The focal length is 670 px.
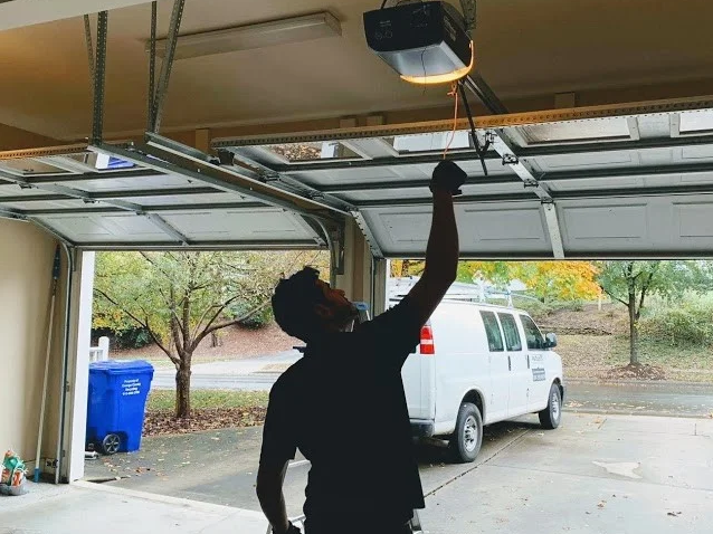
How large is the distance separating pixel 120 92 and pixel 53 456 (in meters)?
3.92

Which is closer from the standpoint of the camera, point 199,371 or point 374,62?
point 374,62

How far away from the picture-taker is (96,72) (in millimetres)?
3087

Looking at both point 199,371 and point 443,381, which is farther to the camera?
point 199,371

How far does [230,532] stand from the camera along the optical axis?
5259 mm

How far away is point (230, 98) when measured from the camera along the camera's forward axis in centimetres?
500

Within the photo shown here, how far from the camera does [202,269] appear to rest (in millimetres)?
9682

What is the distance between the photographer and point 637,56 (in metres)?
3.79

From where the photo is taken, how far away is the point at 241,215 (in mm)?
5281

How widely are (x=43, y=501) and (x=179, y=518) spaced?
1.41 m

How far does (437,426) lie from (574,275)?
7.85 meters

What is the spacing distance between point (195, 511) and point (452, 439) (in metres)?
3.16

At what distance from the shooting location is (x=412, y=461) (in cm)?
190

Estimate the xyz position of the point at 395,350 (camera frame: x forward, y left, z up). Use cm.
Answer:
(188, -11, -23)

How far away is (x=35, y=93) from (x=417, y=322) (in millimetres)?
4301

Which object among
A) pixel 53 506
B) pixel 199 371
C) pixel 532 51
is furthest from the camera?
pixel 199 371

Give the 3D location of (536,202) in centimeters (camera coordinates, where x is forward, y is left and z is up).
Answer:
(438, -119, 42)

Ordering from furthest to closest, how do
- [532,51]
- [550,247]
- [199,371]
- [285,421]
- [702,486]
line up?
1. [199,371]
2. [702,486]
3. [550,247]
4. [532,51]
5. [285,421]

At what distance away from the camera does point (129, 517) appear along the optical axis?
5.56 m

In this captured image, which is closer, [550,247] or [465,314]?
[550,247]

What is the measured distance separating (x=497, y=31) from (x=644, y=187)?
4.28 feet

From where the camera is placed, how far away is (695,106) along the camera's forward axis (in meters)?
2.48

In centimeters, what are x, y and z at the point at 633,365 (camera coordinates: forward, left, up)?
(1761, -731, -261)
